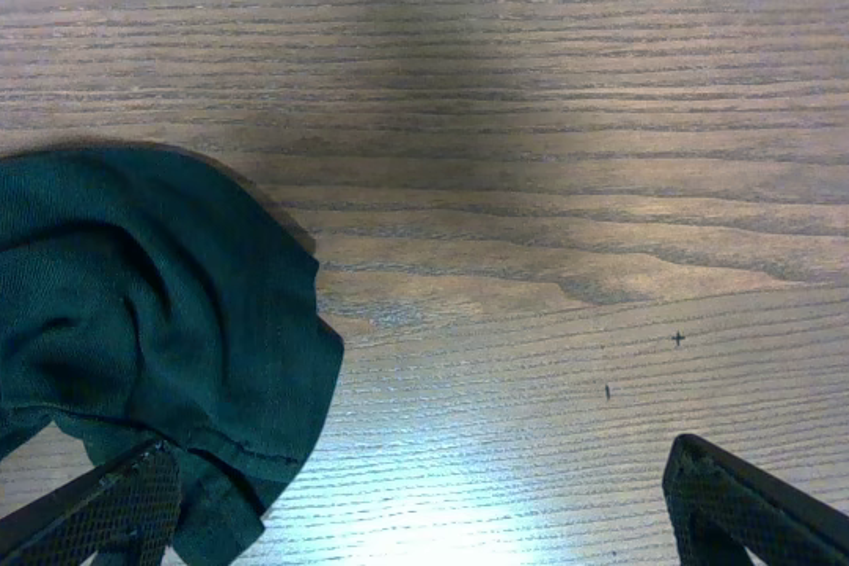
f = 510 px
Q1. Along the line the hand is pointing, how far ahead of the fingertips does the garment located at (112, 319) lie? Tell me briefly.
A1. Roughly 80 millimeters.

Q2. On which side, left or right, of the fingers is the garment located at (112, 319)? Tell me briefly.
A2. Left, judging by the image.

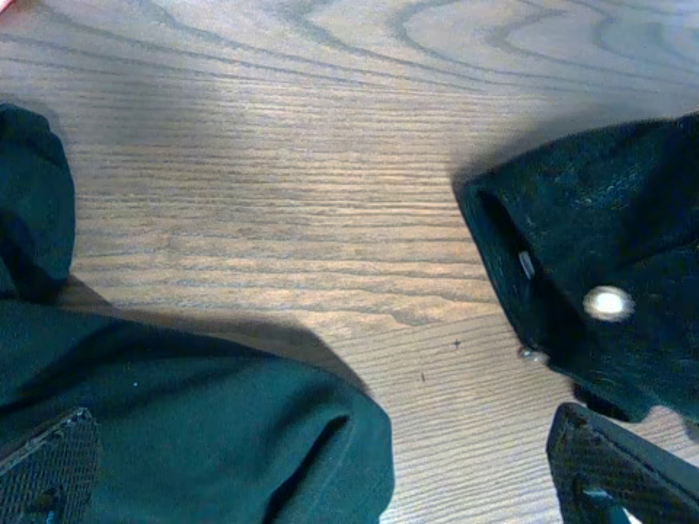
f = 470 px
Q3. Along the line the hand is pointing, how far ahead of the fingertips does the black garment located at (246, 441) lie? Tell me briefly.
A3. Roughly 104 millimeters.

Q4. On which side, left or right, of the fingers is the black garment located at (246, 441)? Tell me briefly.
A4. Left, judging by the image.

